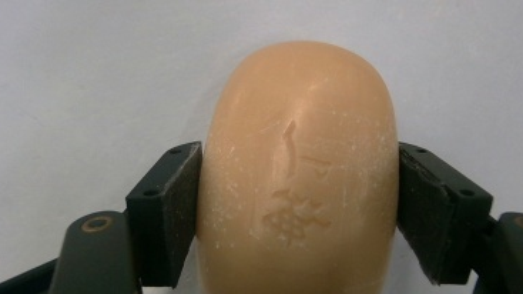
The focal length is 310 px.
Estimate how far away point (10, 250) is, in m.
0.11
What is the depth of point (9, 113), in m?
0.11
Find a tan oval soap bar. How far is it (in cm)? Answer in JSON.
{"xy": [298, 181], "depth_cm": 7.7}
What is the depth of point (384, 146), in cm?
8.5
